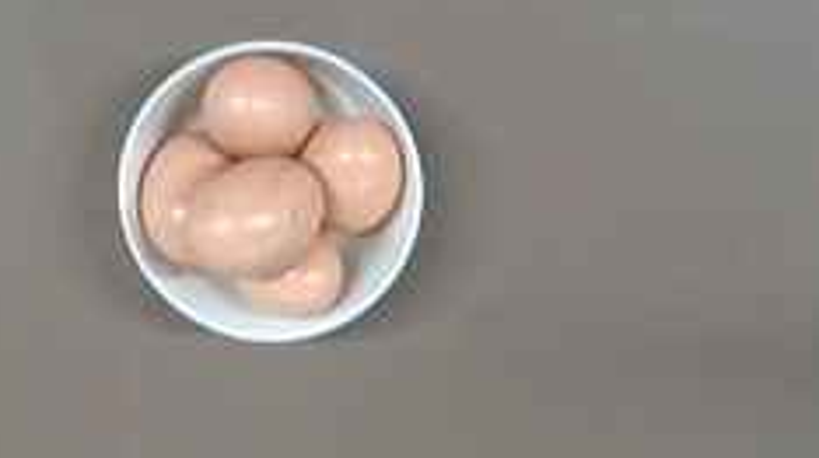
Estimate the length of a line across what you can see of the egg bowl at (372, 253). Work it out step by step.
Real span ≈ 12.1 cm
Edge pixels: (117, 192), (421, 192)
Span in pixels = 421 − 117 = 304 px
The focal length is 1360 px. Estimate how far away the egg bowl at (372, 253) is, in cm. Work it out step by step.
Distance = focal length × real span ÷ span in pixels = 1360 × 12.1 ÷ 304 = 54.1 cm
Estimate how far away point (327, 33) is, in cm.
55.8
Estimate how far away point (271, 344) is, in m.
0.596
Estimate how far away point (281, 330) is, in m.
0.551
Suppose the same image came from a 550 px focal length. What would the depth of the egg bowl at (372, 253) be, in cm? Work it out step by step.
Distance = focal length × real span ÷ span in pixels = 550 × 12.1 ÷ 304 = 21.9 cm
